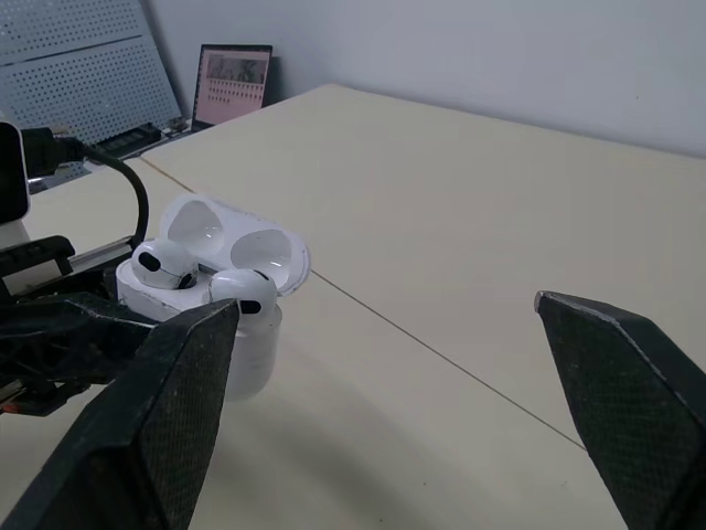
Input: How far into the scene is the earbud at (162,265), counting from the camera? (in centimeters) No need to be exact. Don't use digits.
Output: Thirteen centimetres.
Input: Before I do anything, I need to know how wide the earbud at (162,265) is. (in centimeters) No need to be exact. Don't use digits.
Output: Two centimetres.
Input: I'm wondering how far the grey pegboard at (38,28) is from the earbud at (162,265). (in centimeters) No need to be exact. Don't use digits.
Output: One hundred thirty-two centimetres.
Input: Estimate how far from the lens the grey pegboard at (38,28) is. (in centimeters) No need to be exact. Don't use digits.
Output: One hundred six centimetres.
